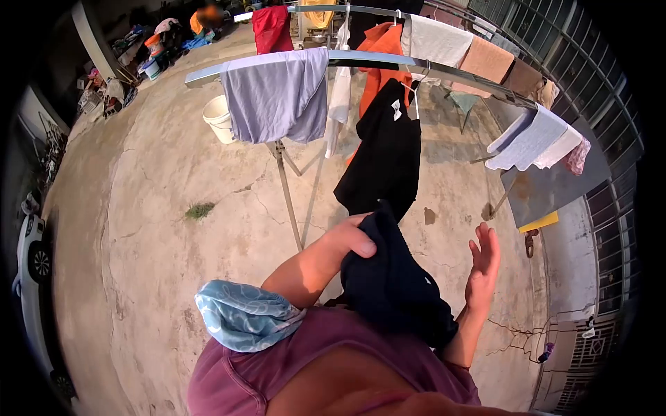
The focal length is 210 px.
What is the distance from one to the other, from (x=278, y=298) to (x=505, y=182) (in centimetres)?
232.0

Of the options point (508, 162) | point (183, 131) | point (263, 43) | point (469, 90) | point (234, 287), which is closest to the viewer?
point (234, 287)

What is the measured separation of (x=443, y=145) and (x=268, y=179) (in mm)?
1614

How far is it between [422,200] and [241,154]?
1.531m

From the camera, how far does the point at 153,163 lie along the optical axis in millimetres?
1588

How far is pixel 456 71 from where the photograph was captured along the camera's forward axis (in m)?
2.062

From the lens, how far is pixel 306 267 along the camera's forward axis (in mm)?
316

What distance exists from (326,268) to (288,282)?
7.1cm

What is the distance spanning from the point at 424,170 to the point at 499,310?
142.5cm

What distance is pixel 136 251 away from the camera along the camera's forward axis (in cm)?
133.8

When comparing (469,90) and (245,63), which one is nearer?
(245,63)

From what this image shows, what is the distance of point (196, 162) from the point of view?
1.624 metres

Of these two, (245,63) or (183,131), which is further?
(183,131)

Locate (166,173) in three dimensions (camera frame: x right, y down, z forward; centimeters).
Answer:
(-151.8, -33.8, 158.4)

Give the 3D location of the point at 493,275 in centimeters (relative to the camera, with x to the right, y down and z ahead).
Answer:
(28.1, 11.1, 26.0)

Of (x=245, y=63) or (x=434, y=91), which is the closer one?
(x=245, y=63)

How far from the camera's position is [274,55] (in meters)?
0.298

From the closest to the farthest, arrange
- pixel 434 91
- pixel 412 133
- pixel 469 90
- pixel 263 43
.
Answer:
pixel 412 133 < pixel 263 43 < pixel 469 90 < pixel 434 91

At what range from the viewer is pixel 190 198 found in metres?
1.479

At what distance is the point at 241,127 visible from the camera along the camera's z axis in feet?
1.556

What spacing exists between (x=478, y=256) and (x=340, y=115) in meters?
0.674

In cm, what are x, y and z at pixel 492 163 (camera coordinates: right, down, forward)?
(72.1, -19.4, 69.3)

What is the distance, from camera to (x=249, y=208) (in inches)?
58.44
